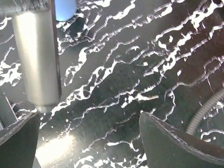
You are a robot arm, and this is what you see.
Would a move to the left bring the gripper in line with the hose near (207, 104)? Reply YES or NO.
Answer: NO
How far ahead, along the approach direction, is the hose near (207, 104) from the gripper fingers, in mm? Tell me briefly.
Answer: That'd be 103 mm.
